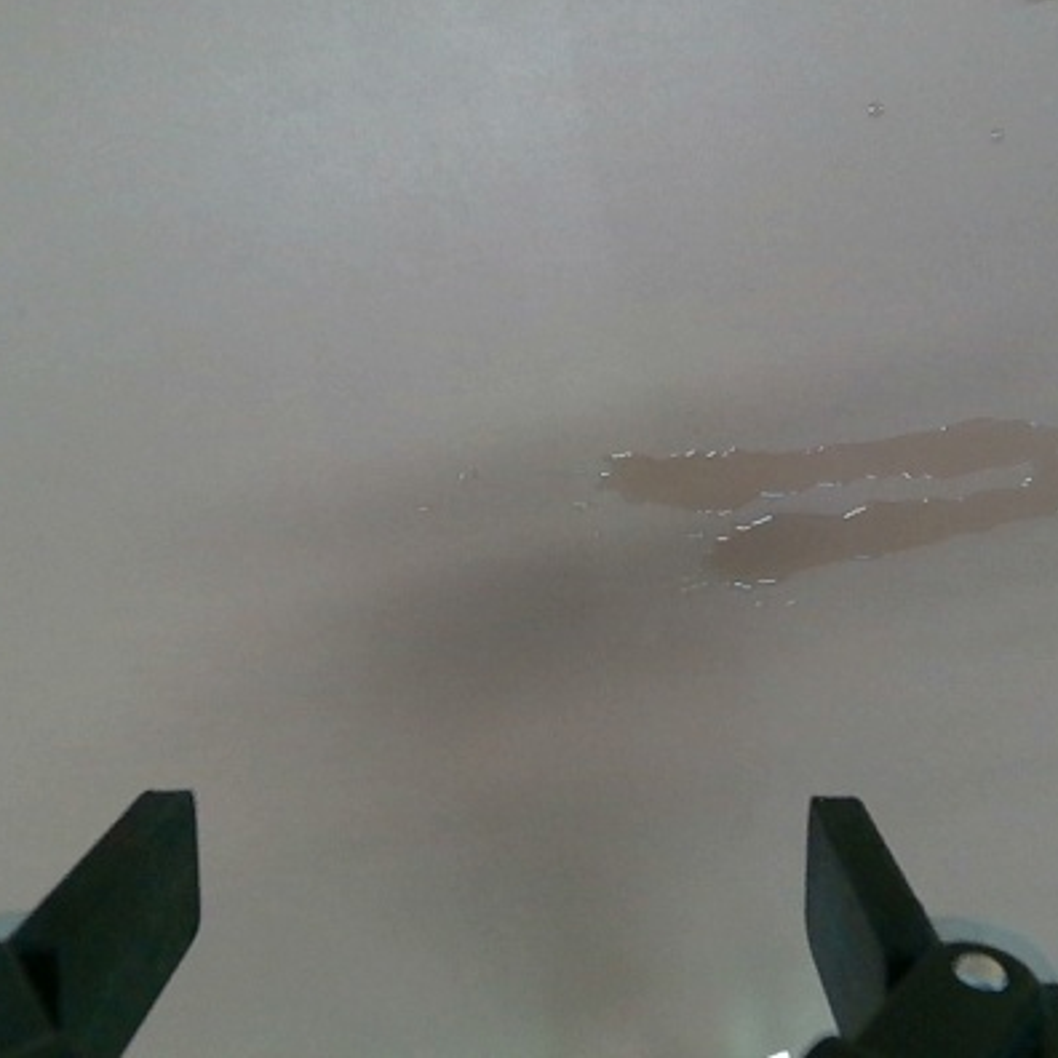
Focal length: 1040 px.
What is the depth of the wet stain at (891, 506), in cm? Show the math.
Real span ≈ 6.9 cm
Endpoints: (884, 436), (896, 552)
Span in the image = √((896 - 884)² + (552 - 436)²) = 117 px
Depth = focal length · real span / span in the image = 1040 · 6.9 / 117 = 61.3 cm
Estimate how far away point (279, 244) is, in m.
0.551
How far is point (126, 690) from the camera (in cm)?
59.6
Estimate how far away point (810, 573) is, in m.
0.596
